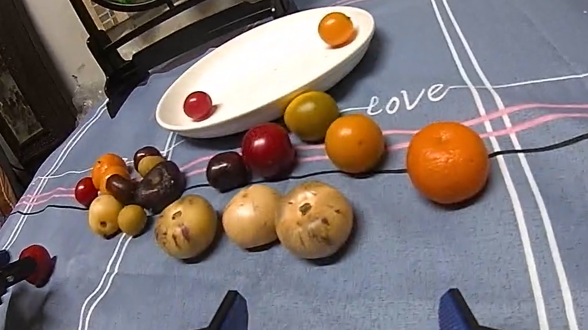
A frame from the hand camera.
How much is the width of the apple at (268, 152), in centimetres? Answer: 3.5 cm
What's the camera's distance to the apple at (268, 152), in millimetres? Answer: 248 mm
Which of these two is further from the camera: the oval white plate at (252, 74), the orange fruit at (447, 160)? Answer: the oval white plate
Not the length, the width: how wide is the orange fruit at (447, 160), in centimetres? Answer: 4.4 cm
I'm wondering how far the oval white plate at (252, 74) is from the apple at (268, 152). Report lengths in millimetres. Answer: 205 mm
